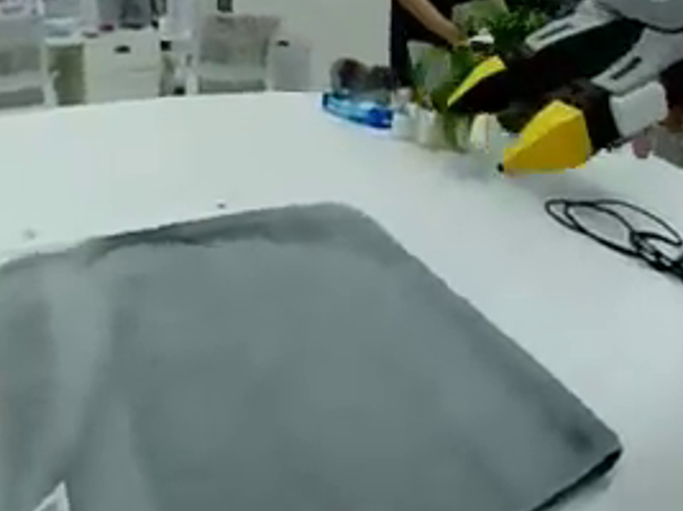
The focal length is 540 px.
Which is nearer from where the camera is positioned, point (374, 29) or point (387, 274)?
point (387, 274)

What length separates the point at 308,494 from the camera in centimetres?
25.2

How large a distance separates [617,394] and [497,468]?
0.159 m

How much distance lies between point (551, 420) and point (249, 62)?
2.817 metres

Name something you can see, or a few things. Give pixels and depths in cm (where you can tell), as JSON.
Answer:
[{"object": "black cable", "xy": [663, 233]}, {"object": "grey towel", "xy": [267, 425], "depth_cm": 29.0}]

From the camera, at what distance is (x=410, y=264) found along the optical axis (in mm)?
505

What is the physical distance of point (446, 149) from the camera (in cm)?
95.8

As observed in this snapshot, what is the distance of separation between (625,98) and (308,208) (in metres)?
0.356

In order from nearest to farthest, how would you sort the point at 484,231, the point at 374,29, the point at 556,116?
the point at 556,116, the point at 484,231, the point at 374,29

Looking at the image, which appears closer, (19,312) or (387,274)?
(19,312)

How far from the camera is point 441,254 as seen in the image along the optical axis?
543 millimetres

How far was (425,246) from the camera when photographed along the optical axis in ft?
1.823

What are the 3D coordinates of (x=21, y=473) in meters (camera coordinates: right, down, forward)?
(-0.153, 0.109, 0.218)

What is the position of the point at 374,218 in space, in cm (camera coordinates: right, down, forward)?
(3.7, -4.1, 59.9)

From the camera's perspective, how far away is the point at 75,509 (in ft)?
0.689

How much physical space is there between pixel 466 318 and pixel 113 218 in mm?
341

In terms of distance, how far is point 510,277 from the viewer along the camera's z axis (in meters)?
0.526

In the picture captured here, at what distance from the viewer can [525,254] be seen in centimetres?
58.9
